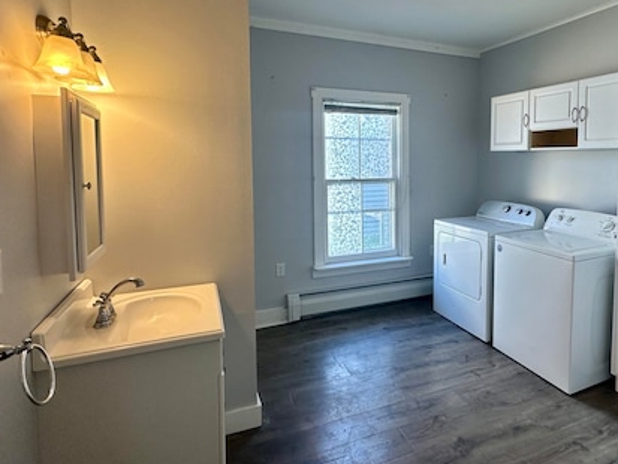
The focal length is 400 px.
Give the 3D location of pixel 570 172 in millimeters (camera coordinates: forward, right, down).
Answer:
(2881, 2120, -474)

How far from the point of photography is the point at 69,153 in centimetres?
144

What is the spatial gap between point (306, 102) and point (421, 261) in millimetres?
1941

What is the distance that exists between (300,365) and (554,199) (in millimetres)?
2414

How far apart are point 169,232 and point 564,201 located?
2905mm

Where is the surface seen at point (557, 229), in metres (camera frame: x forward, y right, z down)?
(2.83, 1.93, -0.02)

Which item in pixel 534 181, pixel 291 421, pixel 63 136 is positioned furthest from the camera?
pixel 534 181

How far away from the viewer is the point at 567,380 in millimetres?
2290

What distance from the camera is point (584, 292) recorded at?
221cm

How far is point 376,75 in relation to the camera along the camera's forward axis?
3.53m

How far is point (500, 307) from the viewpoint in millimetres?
2800

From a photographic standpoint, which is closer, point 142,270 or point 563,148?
point 142,270

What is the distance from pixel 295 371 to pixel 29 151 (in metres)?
2.01

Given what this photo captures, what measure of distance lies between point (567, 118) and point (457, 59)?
1526 millimetres

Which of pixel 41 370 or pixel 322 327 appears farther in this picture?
pixel 322 327

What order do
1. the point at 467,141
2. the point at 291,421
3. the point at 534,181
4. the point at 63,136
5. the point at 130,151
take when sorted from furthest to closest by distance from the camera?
the point at 467,141 → the point at 534,181 → the point at 291,421 → the point at 130,151 → the point at 63,136

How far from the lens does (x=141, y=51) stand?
1.85 m

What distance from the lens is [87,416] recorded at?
151 cm

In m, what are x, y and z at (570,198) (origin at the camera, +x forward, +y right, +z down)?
(2.90, 2.12, -0.27)

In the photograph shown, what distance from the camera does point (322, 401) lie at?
2464mm

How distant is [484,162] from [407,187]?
0.94 m

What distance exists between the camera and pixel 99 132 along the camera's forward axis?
5.83ft

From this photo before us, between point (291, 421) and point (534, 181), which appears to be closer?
point (291, 421)
